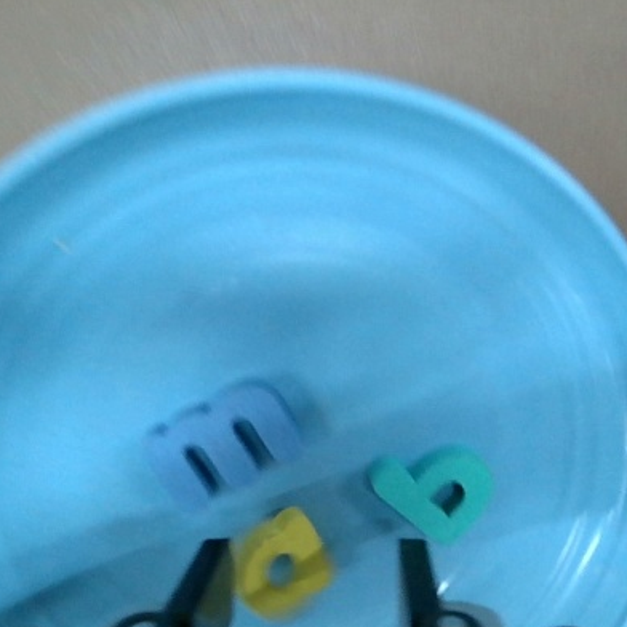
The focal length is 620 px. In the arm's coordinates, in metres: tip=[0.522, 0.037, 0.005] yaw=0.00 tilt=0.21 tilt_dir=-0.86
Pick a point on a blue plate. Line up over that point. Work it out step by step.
Blue plate: at (317, 235)
Where the gripper would land: (313, 572)
Gap right in the image ≈ 0.004 m
Gap up in the image ≈ 0.087 m
Image right, in the arm's axes = (cos(yaw), sin(yaw)) = (cos(0.00), sin(0.00)) = (1.000, 0.000)
Image up, in the arm's axes = (-sin(yaw), cos(yaw)) = (0.000, 1.000)
Move = gap right × image right + gap up × image up = 0.004 × (1.000, 0.000) + 0.087 × (0.000, 1.000) = (0.004, 0.087) m
Target = tip + move = (0.522, 0.037) + (0.004, 0.087) = (0.526, 0.124) m
Distance to move = √(0.004² + 0.087²) = 0.087 m
Already lined up (within 0.02 m)? 0.087 ≥ 0.02, so no
